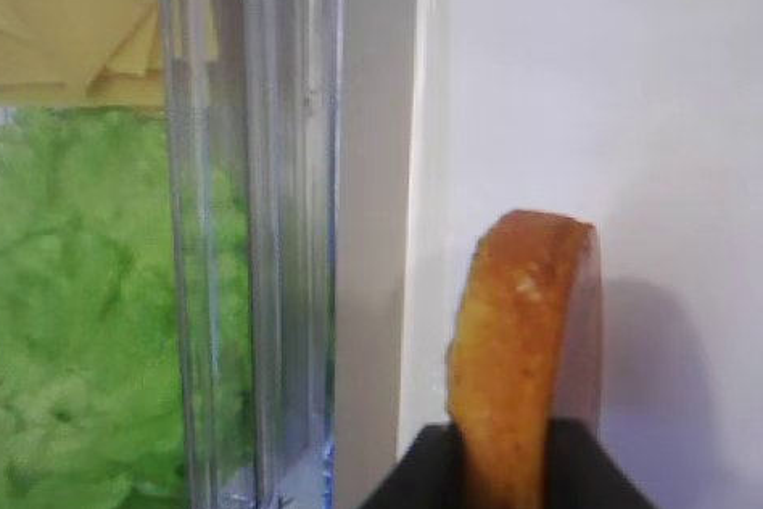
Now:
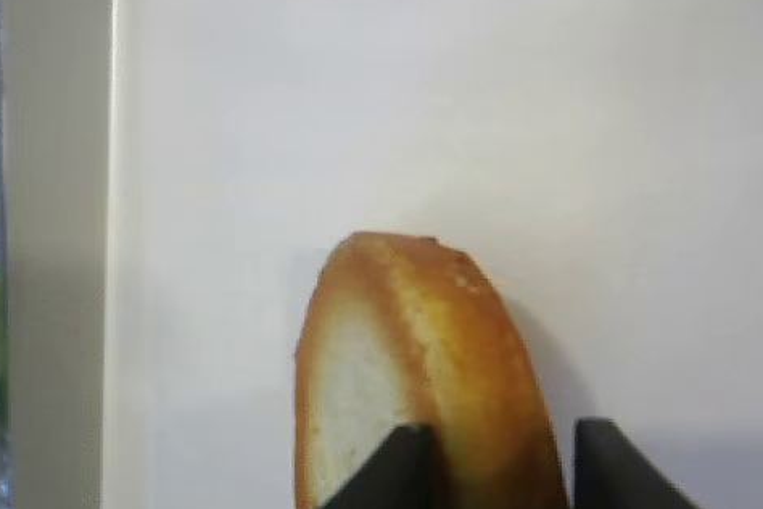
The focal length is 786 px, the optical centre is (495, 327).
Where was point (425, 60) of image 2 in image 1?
[710, 42]
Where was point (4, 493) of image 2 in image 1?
[326, 457]
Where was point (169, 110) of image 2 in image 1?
[467, 114]
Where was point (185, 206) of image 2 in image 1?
[478, 201]
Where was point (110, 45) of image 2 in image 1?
[417, 61]
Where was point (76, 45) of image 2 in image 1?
[392, 63]
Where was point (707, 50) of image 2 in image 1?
out of view
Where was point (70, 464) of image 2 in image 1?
[376, 436]
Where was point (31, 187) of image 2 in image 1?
[356, 190]
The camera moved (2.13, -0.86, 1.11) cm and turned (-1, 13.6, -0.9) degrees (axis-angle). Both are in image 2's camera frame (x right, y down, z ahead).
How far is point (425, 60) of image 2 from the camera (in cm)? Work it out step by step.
Match in image 1: (710, 42)
Lens distortion: small
Without the rotation = (710, 42) rotated by (1, -13.6, 0.9) degrees = (523, 39)
Disparity in x = 523 - 425 = 98 px
Pixels from centre = 523 - 495 = 28 px
Depth = (focal length * move right - pixels from centre * move ahead) / disparity = (786 * 2.13 - 28 * 1.11) / 98 = (1674.18 - 31.08) / 98 = 1643.1 / 98 = 16.8 cm
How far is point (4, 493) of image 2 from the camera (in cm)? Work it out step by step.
Match in image 1: (326, 457)
Lens distortion: small
Without the rotation = (326, 457) rotated by (1, -13.6, 0.9) degrees = (115, 449)
Disparity in x = 115 - 4 = 111 px
Pixels from centre = 115 - 495 = -380 px
Depth = (focal length * move right - pixels from centre * move ahead) / disparity = (786 * 2.13 - (-380) * 1.11) / 111 = (1674.18 - (-421.8)) / 111 = 2095.98 / 111 = 18.9 cm
